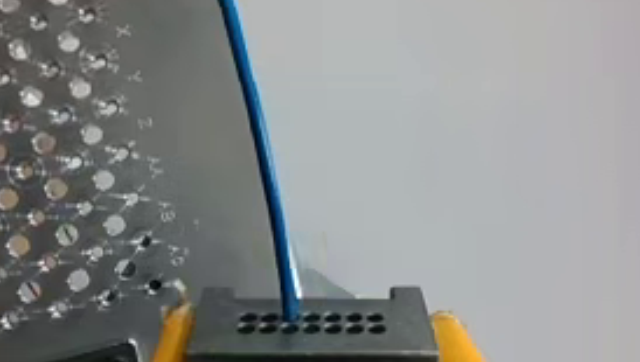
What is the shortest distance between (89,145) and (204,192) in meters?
0.052

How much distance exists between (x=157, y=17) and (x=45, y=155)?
7.6 cm

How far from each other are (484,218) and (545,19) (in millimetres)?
104

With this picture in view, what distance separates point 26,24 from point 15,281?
0.353 feet

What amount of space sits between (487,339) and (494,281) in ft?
0.103

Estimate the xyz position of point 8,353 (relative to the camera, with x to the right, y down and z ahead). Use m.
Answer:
(-0.130, 0.072, 0.288)

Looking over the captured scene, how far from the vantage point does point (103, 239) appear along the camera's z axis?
300mm

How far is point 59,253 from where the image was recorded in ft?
0.968

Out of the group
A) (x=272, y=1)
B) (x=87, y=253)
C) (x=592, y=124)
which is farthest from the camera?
(x=592, y=124)

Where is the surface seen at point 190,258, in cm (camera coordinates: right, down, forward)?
(-5.7, 3.4, 30.7)

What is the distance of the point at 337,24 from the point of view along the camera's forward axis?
0.347 metres

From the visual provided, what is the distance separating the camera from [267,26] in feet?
1.115

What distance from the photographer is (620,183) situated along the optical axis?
0.376 meters

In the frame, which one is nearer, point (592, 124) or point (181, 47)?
point (181, 47)

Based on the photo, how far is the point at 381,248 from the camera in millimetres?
354

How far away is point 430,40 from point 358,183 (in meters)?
0.079

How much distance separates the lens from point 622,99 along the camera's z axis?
0.374 meters

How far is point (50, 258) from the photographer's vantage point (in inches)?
11.58

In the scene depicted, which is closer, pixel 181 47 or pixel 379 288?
pixel 181 47

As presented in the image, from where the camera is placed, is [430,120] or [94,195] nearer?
[94,195]

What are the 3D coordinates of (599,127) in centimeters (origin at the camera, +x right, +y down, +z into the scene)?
(14.4, -2.7, 37.2)

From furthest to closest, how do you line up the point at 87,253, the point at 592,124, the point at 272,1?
the point at 592,124, the point at 272,1, the point at 87,253

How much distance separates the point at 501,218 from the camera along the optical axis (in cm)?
37.0
